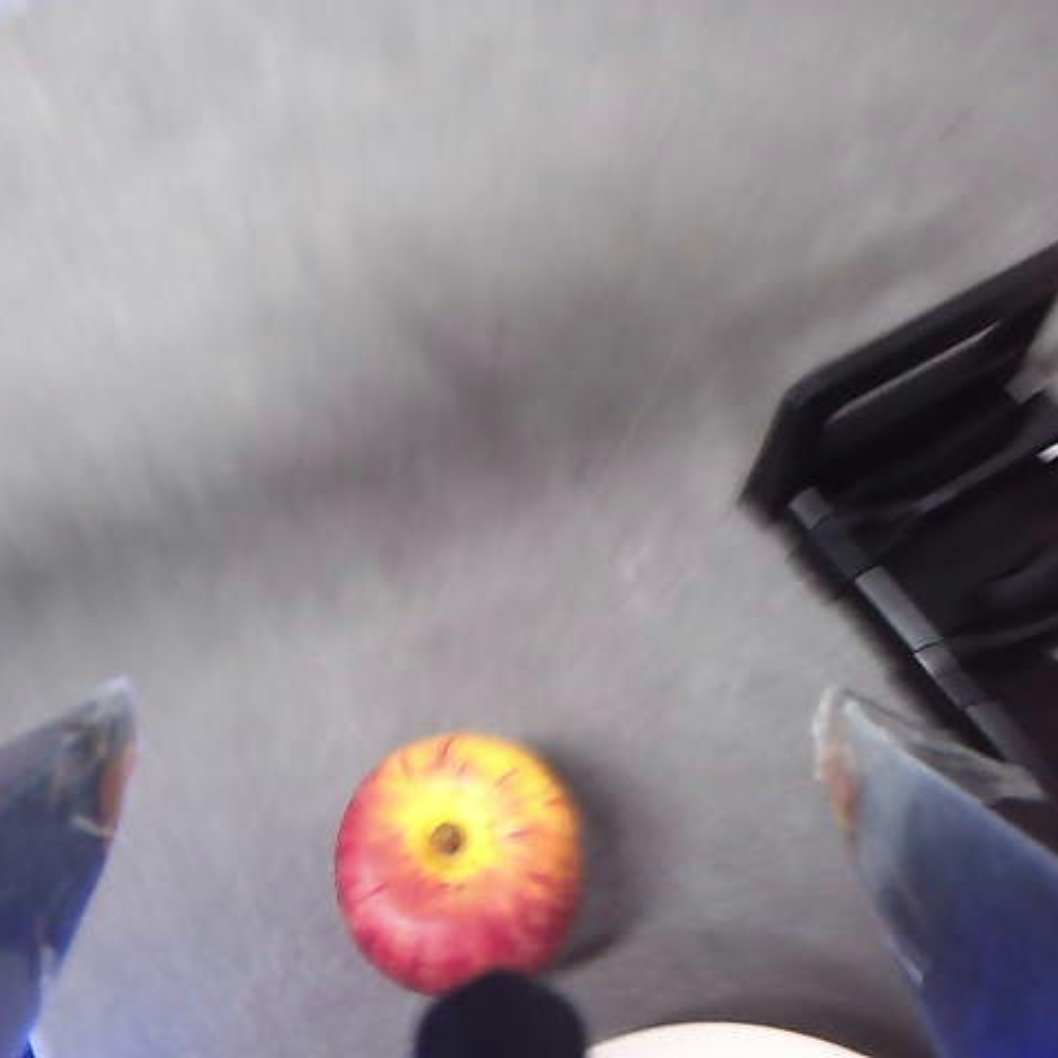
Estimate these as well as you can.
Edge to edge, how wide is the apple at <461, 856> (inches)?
2.7 in
